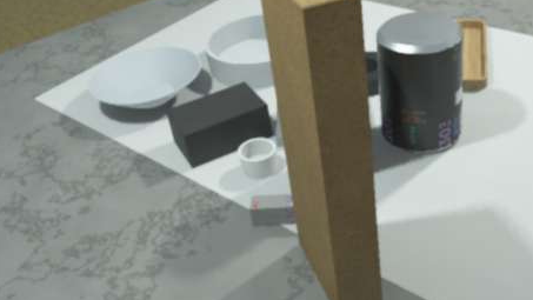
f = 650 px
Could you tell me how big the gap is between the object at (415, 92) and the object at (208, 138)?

10.6 cm

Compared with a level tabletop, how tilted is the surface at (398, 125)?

90 deg

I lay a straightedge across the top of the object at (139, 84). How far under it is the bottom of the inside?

2.8 cm

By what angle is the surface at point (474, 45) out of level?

0 deg

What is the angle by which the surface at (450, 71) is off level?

90 deg

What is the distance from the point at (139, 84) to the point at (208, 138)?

18.6 cm

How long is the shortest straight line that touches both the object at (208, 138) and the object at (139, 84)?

3.8 cm

